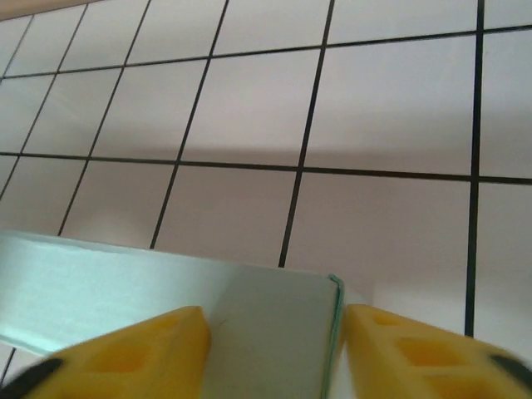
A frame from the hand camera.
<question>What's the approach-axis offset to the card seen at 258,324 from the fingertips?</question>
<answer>About 0.2in, forward only.</answer>
